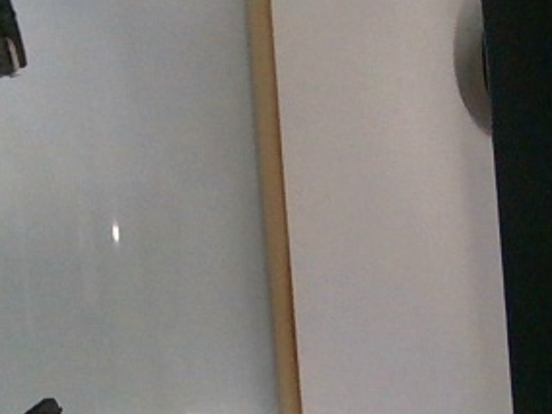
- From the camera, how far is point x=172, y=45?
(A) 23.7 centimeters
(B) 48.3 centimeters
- (A)
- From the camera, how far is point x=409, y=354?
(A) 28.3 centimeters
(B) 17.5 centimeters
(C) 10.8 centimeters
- (B)
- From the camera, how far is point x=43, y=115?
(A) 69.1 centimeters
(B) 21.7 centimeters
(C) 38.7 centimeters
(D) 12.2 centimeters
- (B)
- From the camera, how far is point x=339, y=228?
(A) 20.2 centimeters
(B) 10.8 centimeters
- (A)
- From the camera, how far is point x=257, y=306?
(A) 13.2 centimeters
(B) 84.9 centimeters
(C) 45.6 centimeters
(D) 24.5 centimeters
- (D)
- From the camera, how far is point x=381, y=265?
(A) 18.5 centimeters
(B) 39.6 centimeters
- (A)
